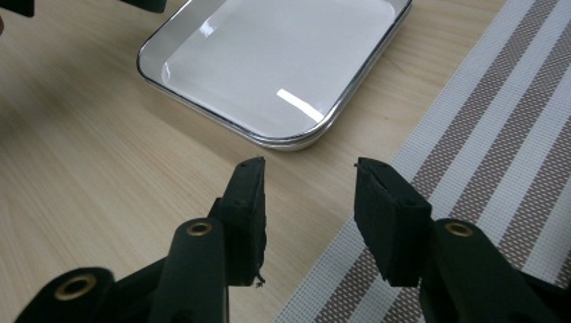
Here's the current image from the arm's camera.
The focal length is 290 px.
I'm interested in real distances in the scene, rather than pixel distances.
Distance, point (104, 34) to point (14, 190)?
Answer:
Roughly 15.5cm
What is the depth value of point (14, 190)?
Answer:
Roughly 20.1cm
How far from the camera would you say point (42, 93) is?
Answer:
Roughly 24.5cm
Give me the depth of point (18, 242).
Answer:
Roughly 18.0cm
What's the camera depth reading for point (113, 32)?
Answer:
Roughly 26.7cm
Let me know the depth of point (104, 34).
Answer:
Roughly 26.9cm
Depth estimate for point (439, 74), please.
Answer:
Roughly 17.9cm
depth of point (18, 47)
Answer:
Roughly 28.6cm
